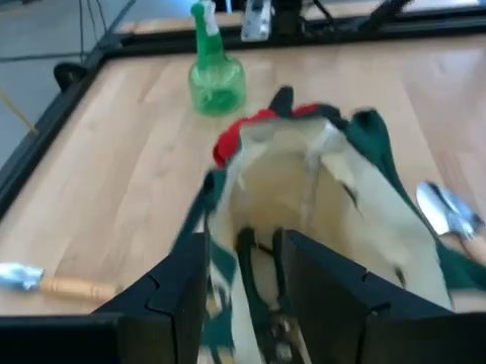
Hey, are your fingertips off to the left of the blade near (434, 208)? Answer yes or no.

yes

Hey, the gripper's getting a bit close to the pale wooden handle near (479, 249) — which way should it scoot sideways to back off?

left

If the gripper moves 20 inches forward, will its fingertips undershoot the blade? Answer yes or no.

no

